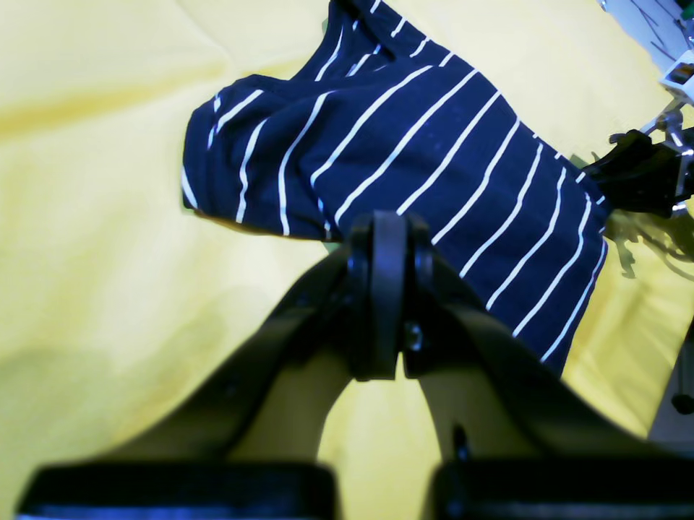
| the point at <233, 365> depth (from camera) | 6.8 centimeters |
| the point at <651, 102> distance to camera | 49.6 centimeters |
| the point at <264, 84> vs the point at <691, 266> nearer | the point at <264, 84> |
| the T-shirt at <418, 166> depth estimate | 28.5 centimeters |
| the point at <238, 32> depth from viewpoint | 29.8 centimeters |
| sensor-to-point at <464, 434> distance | 7.3 centimeters |
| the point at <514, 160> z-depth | 32.8 centimeters |
